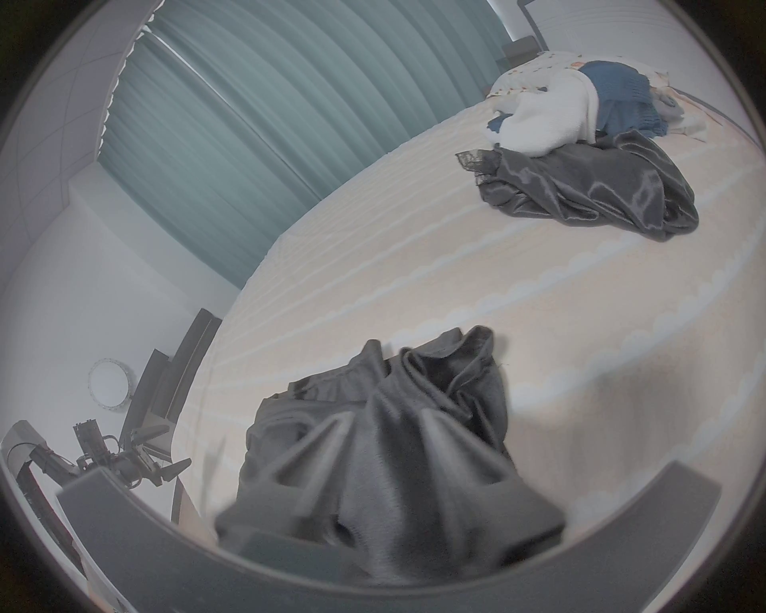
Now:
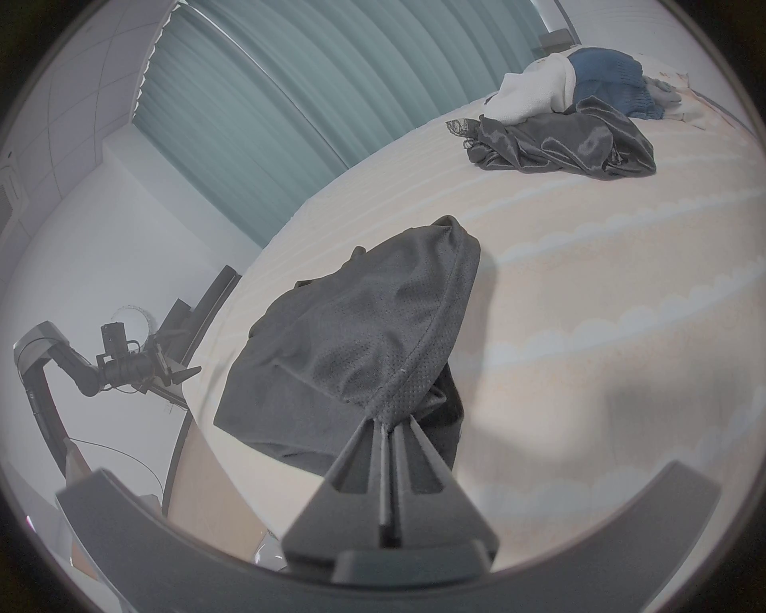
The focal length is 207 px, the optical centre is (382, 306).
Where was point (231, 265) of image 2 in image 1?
[207, 308]
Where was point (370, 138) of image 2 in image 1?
[340, 167]
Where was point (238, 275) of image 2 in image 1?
[216, 319]
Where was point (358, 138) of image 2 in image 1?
[327, 167]
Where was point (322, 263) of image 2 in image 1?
[316, 342]
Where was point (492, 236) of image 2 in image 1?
[563, 337]
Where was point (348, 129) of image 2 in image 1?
[317, 159]
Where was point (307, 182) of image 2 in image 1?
[279, 217]
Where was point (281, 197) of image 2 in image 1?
[254, 233]
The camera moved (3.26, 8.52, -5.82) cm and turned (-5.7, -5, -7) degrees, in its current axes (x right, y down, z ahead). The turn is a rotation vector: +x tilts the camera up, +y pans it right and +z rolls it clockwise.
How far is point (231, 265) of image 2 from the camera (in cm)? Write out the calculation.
In image 1: (207, 308)
Lens distortion: too large to triangulate
Depth by eye ≈ 206.0 cm
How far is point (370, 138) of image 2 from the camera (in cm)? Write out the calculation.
In image 1: (340, 167)
Lens distortion: too large to triangulate
Depth by eye ≈ 123.3 cm
